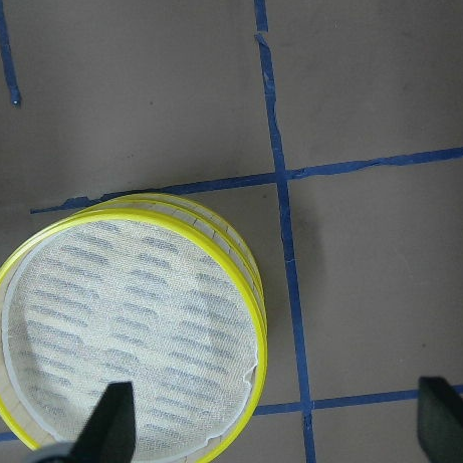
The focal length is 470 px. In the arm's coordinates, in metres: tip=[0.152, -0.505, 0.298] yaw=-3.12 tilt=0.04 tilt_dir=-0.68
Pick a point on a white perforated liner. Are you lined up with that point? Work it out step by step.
White perforated liner: at (113, 299)
Spot straight below the gripper: (261, 254)
Gap right in the image ≈ -0.123 m
Gap up in the image ≈ -0.022 m
Image right, in the arm's axes = (cos(yaw), sin(yaw)) = (cos(-3.12), sin(-3.12)) = (-1.000, -0.022)
Image up, in the arm's axes = (-sin(yaw), cos(yaw)) = (0.022, -1.000)
Move = gap right × image right + gap up × image up = -0.123 × (-1.000, -0.022) + (-0.022) × (0.022, -1.000) = (0.123, 0.025) m
New position = tip + move = (0.152, -0.505) + (0.123, 0.025) = (0.275, -0.480) m
Length of the move = √(0.123² + 0.025²) = 0.126 m
Lined up (within 0.02 m)? 0.126 ≥ 0.02, so no
